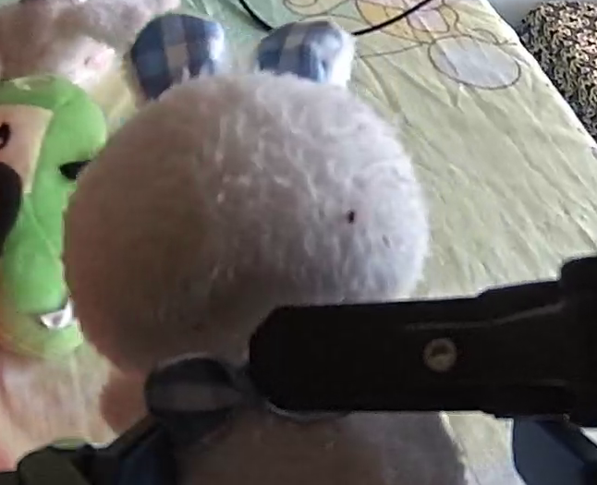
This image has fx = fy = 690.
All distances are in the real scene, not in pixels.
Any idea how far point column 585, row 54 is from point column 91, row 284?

0.723 metres.

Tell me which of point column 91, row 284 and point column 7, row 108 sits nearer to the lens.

Point column 91, row 284.

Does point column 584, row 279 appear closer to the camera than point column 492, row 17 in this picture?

Yep.

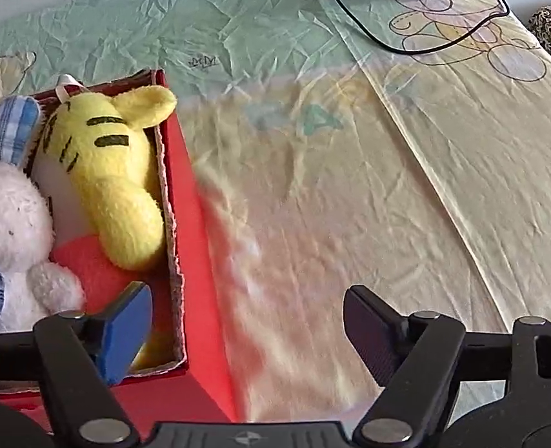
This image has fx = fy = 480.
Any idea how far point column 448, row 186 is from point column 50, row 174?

0.287 metres.

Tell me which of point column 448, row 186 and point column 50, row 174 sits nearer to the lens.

Point column 50, row 174.

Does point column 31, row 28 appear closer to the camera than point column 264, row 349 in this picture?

Nope.

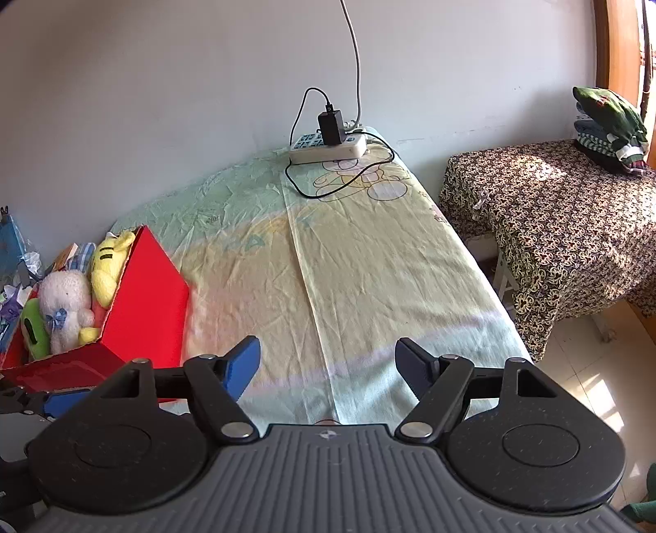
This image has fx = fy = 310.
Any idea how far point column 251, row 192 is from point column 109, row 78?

0.501 metres.

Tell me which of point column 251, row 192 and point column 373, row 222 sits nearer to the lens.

Point column 373, row 222.

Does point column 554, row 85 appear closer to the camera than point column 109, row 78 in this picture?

Nope.

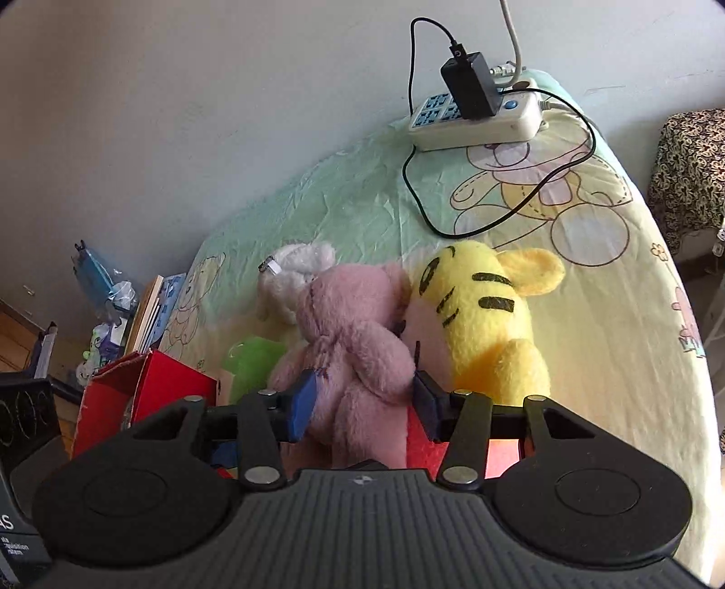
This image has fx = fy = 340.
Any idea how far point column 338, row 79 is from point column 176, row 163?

0.373 metres.

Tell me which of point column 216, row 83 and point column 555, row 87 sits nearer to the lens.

Point column 555, row 87.

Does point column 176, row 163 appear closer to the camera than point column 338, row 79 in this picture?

Nope.

